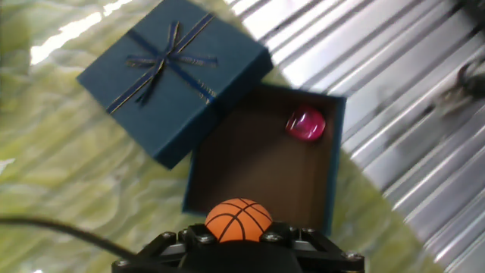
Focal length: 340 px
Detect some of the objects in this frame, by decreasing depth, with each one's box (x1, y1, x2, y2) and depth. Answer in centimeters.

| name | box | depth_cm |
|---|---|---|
| open dark teal box | [183, 84, 346, 235] | 40.1 |
| pink glass gem | [286, 105, 326, 141] | 39.2 |
| blue gift box lid | [78, 0, 273, 168] | 33.0 |

